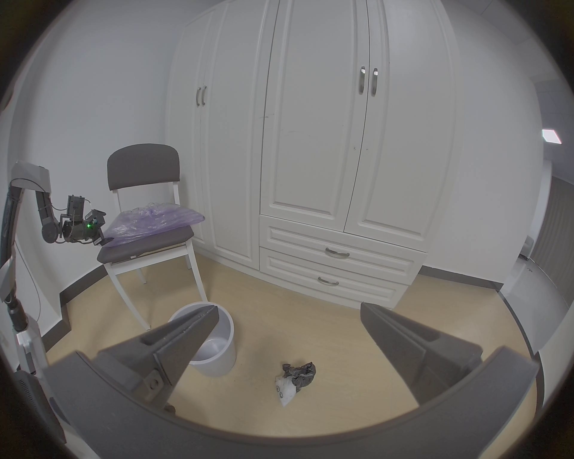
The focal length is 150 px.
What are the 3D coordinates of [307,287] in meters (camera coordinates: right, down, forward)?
(0.114, 0.323, 0.836)

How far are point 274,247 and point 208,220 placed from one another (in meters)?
0.47

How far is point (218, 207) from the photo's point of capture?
837 millimetres

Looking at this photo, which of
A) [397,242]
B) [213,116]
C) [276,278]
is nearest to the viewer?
[397,242]

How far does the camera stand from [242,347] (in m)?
0.55

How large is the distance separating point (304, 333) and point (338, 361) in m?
0.20

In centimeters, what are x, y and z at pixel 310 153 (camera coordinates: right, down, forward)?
(9.1, -29.8, 56.6)

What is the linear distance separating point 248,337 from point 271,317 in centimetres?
15.5

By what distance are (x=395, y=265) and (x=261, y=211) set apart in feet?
2.22

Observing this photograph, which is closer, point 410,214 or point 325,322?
point 410,214

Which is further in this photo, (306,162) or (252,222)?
(252,222)

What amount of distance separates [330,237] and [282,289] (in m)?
0.46

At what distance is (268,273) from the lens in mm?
896

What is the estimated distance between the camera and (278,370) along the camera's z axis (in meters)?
0.48

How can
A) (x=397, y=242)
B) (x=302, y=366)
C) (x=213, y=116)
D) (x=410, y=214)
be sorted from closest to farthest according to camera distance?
(x=302, y=366) < (x=410, y=214) < (x=397, y=242) < (x=213, y=116)

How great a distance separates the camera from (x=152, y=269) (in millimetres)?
872

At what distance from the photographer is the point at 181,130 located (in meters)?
0.73

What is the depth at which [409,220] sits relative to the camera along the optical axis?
52.0 cm

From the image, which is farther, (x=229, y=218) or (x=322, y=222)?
(x=229, y=218)

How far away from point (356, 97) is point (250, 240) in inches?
32.12

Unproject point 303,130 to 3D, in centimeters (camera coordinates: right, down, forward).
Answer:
(6.5, -38.5, 53.6)

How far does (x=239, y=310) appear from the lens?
734mm

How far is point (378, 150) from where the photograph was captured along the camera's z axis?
47.3cm
